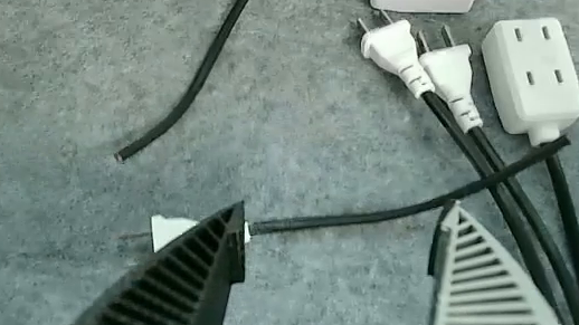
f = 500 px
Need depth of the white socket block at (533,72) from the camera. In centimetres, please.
Looks like 22.0 centimetres.

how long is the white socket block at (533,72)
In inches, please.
That's around 2.2 inches.

